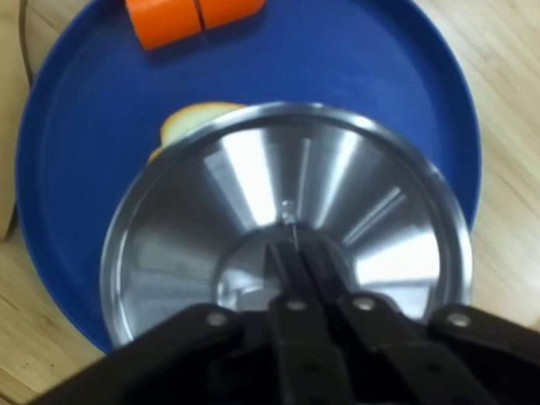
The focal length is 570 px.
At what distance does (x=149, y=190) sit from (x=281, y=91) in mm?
159

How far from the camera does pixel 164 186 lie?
17.5 centimetres

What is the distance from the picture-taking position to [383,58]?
0.321m

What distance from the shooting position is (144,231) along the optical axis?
0.581 feet

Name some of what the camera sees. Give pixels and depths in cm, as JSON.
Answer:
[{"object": "plate", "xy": [338, 45], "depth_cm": 31.7}, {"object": "lid", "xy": [287, 178], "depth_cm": 17.6}]

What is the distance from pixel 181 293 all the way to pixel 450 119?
8.11 inches

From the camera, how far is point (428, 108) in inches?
12.90

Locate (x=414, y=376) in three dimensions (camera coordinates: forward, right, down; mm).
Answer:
(98, 24, 29)

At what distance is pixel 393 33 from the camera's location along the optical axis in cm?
31.9

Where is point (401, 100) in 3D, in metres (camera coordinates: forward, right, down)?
(0.326, 0.071, -0.056)

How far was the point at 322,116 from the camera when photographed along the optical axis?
175mm

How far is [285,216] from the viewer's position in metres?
0.177

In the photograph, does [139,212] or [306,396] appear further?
[139,212]

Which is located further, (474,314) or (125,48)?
(125,48)

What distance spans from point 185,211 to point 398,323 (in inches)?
3.11

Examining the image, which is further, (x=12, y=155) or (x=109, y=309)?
(x=12, y=155)

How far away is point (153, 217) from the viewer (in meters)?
0.177

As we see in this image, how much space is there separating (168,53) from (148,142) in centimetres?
4.9
